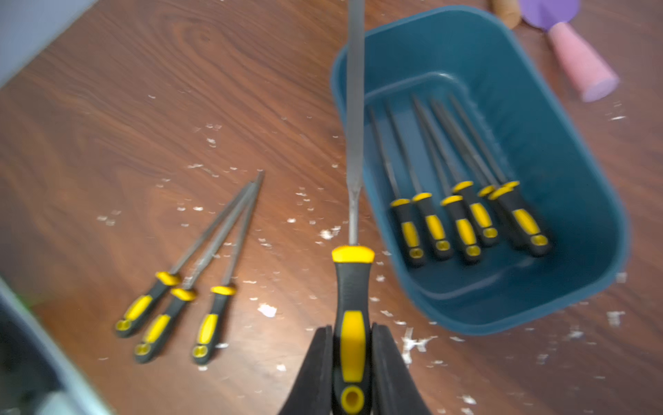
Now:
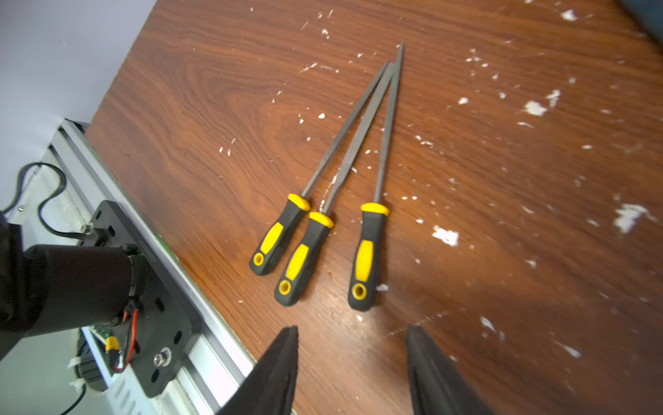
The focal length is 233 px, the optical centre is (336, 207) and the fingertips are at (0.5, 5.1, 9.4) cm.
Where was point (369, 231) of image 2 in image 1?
[216, 307]
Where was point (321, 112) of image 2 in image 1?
[198, 205]
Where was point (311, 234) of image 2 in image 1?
[174, 306]
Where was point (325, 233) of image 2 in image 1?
[186, 305]
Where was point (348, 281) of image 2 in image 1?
[192, 343]
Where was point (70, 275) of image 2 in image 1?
out of view
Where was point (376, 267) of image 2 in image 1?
[217, 332]
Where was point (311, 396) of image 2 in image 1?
out of view
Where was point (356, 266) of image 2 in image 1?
[199, 333]
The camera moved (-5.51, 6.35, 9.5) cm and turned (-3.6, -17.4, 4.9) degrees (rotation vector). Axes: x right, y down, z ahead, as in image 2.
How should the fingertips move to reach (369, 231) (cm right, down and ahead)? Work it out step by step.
Same point in image 1: (216, 307)
Lens distortion: small
Corrected for the turn = (216, 307) rotated by (3.6, 17.4, -4.9) degrees = (304, 288)
Disparity in x = 304 - 369 = -65 px
Pixels from centre = 304 - 336 = -32 px
Depth = (focal length * move right - pixels from centre * move ahead) / disparity = (233 * (-5.51) - (-32) * 9.5) / (-65) = (-1283.83 - (-304)) / (-65) = -979.83 / (-65) = 15.1 cm
Right of the camera = (x - centre x) * depth / focal length = (369 - 336) * 15.1 / 233 = 2.1 cm
Down from the camera = (y - centre y) * depth / focal length = (231 - 207) * 15.1 / 233 = 1.6 cm
From the fingertips = (right, down, depth) - fingertips = (2.1, 1.6, 15.1) - (0.5, 5.1, 9.4) = (1.6, -3.5, 5.7) cm
Would the fingertips close on that exact spot? no
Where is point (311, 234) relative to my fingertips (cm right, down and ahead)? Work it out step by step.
Same point in image 1: (174, 306)
Lens distortion: small, but non-square pixels can throw off triangulation
Depth: about 16.2 cm
Right of the camera: about -1.7 cm
Down from the camera: about 1.7 cm
From the fingertips = (right, down, depth) - fingertips = (-1.7, 1.7, 16.2) - (0.5, 5.1, 9.4) = (-2.2, -3.4, 6.8) cm
Would the fingertips close on that exact spot? no
